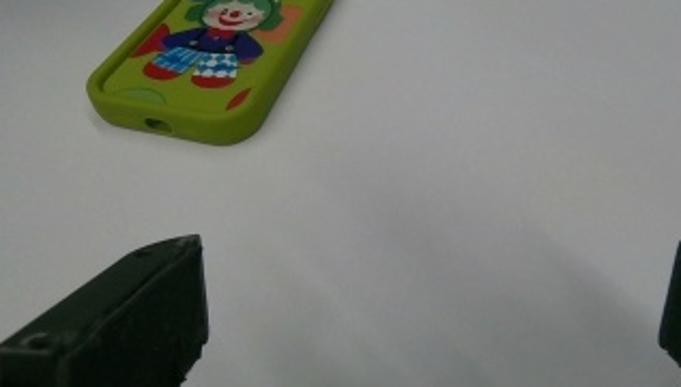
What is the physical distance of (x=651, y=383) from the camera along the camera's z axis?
120 mm

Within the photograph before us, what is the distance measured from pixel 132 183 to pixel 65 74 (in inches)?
3.38

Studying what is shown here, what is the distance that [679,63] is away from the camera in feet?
0.66

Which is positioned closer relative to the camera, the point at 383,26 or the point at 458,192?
the point at 458,192

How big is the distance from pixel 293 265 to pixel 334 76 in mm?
98

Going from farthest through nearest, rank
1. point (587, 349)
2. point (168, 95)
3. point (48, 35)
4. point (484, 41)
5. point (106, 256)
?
point (48, 35)
point (484, 41)
point (168, 95)
point (106, 256)
point (587, 349)

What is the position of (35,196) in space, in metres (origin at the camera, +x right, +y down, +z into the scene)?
(-0.115, 0.002, 0.189)

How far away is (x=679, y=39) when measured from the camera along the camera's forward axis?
0.21m

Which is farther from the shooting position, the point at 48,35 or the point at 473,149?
the point at 48,35

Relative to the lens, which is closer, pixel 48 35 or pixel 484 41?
pixel 484 41

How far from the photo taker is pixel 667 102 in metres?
0.19

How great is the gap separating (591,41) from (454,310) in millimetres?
158

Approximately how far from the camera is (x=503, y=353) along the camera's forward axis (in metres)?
0.13

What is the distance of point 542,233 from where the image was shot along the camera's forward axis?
15.5cm

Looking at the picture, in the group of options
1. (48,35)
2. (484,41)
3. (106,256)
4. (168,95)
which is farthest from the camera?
(48,35)

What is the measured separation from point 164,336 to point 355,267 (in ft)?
0.28

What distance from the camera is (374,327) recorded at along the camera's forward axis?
0.14 m

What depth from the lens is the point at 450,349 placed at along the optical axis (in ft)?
0.44

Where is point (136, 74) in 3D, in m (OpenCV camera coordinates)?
(-0.086, -0.051, 0.211)

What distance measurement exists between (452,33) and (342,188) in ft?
0.36

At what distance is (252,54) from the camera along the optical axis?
21.3 centimetres

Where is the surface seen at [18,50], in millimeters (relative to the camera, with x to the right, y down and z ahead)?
(-159, -71, 251)

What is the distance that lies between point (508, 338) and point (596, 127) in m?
0.10
